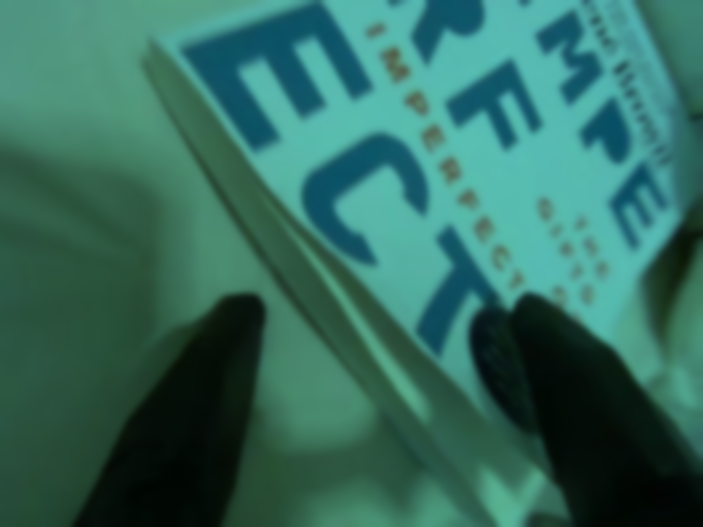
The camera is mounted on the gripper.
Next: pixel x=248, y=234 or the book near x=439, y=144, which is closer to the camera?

Pixel x=248, y=234.

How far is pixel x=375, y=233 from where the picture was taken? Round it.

10 centimetres.

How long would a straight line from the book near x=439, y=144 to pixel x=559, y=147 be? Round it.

5 centimetres.

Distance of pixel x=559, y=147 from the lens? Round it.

14 centimetres.

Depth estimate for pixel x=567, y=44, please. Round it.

14 centimetres.

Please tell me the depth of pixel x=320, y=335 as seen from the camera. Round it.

12 centimetres.

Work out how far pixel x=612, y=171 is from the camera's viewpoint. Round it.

14 centimetres.

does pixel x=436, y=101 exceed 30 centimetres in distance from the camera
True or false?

False.

